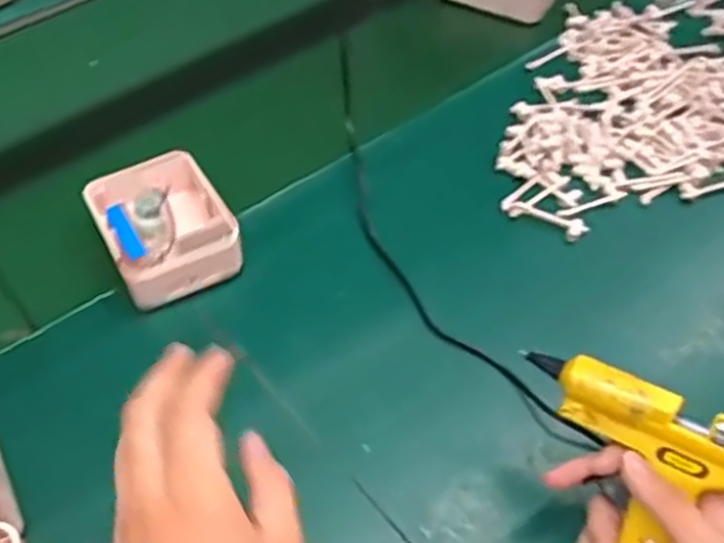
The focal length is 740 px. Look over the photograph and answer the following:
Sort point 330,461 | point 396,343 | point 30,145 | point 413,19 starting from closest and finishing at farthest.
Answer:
1. point 330,461
2. point 396,343
3. point 30,145
4. point 413,19

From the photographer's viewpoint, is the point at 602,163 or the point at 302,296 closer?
the point at 302,296

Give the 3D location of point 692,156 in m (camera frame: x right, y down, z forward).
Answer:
(0.313, -0.106, 0.752)

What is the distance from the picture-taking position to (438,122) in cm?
77.2

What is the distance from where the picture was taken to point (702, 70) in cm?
83.1

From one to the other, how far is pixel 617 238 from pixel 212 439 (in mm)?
453

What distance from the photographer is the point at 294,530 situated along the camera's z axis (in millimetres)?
366

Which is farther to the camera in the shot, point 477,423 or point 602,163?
point 602,163

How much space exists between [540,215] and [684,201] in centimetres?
14.2

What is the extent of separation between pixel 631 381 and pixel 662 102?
1.397ft

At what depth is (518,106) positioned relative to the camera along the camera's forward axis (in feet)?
2.573

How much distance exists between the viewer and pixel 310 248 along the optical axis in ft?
2.102

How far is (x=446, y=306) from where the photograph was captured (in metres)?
0.632

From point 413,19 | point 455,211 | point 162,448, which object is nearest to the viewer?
point 162,448

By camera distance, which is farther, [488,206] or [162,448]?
[488,206]

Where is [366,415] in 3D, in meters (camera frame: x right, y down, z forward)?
(0.003, 0.113, 0.568)

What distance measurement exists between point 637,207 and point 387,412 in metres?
0.317

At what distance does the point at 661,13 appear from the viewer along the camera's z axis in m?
0.887

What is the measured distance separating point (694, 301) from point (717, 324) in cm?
2.5

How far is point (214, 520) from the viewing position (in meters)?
0.341

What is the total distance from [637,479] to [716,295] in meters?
0.272

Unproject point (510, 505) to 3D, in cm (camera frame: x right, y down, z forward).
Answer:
(10.7, 17.1, 53.4)

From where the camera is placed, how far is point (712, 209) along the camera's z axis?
716mm
